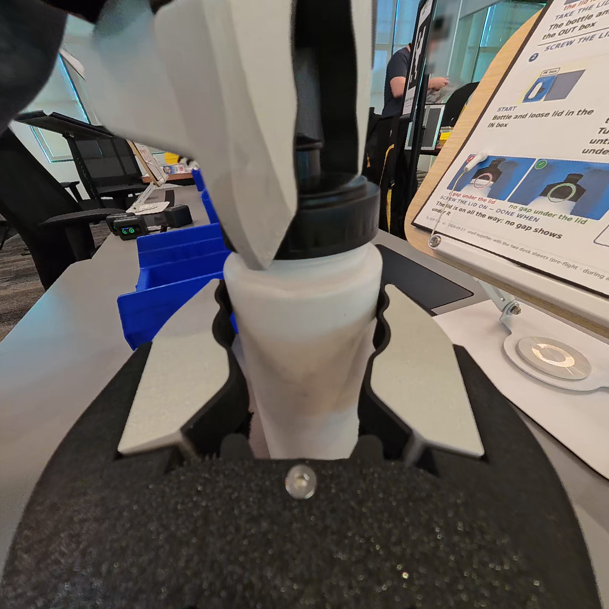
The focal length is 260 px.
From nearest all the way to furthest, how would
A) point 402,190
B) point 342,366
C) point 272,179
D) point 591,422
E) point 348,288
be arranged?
point 272,179
point 348,288
point 342,366
point 591,422
point 402,190

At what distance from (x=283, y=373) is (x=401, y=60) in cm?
232.4

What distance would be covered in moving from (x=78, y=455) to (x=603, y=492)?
31.5cm

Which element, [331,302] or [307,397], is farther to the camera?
[307,397]

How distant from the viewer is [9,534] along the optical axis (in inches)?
7.30

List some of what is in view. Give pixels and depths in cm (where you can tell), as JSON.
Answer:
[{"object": "person", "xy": [402, 85]}, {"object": "instruction board", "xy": [527, 165], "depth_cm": 21.4}, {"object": "metal disc", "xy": [553, 362], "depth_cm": 27.2}, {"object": "black mat", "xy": [418, 280], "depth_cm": 45.4}, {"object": "black ribbed lid", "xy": [332, 224], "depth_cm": 8.2}, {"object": "white plastic bottle", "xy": [303, 346], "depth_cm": 10.3}]

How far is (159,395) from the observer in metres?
0.069

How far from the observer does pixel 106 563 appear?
0.039 meters

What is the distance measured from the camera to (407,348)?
86mm

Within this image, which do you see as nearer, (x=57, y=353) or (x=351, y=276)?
(x=351, y=276)

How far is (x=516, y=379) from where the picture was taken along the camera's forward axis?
0.266m

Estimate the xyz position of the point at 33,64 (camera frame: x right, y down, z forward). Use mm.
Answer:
(-104, -92, 98)

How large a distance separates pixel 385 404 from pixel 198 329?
0.217 feet

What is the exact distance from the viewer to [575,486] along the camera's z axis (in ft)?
0.625

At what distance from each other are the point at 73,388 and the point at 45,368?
2.84 inches

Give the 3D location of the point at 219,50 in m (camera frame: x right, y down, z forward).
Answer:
(-0.015, -0.044, 0.045)

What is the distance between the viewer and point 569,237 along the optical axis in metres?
0.182

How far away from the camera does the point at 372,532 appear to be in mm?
43
